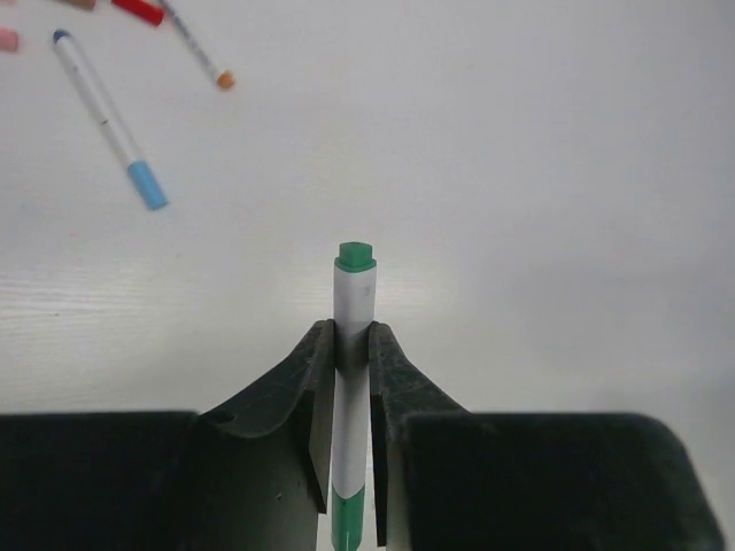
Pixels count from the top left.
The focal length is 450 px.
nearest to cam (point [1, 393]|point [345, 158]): point [1, 393]
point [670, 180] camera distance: 505 mm
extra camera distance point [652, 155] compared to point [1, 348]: 242 mm
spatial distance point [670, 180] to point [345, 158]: 392 mm
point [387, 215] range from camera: 361 mm
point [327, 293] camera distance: 335 mm
